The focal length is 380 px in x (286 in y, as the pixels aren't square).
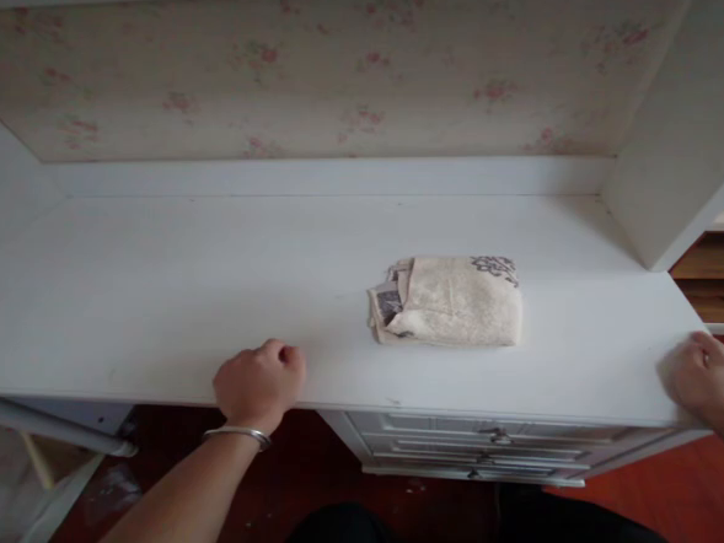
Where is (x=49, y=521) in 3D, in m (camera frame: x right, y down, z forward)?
(-0.843, 0.900, 1.072)

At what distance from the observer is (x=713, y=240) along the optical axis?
0.942 m

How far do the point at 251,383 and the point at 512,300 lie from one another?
0.342m

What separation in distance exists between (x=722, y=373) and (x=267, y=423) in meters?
0.475

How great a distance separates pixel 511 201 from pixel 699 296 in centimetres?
111.0

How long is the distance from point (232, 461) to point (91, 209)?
2.876ft

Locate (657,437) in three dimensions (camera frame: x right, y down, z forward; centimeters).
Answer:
(37.5, 27.7, 43.4)

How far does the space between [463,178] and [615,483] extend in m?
1.131

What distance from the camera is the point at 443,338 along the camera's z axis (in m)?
0.441

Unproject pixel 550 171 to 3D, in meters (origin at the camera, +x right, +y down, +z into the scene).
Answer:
(0.374, -0.260, 0.732)

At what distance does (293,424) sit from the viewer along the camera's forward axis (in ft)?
3.336

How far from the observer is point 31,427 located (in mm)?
1022

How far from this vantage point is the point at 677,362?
389 mm

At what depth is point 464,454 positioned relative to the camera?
65.1 cm

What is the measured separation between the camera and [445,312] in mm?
467

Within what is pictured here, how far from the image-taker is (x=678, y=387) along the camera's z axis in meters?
0.369

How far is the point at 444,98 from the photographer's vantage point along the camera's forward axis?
2.129ft
